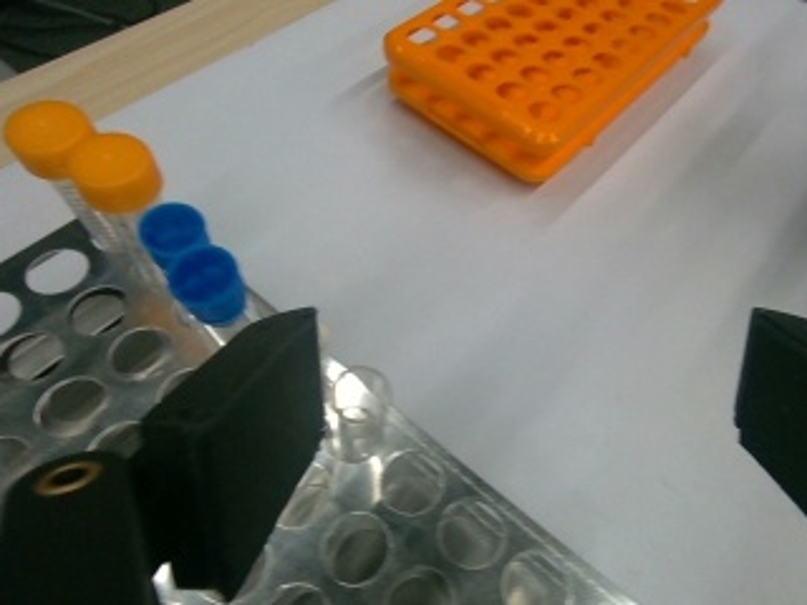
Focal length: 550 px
Operator: I'd like to know which is nearer the camera: the orange rack at 520,71 or the orange cap at 49,127.
A) the orange cap B) the orange rack
Robot: A)
Operator: Give me the width of the orange cap at 49,127, please.
A) 0.019 meters B) 0.009 meters
Robot: A)
Operator: How far is the orange rack at 520,71 away from the orange cap at 49,127?
A) 0.233 meters B) 0.160 meters
Robot: A)
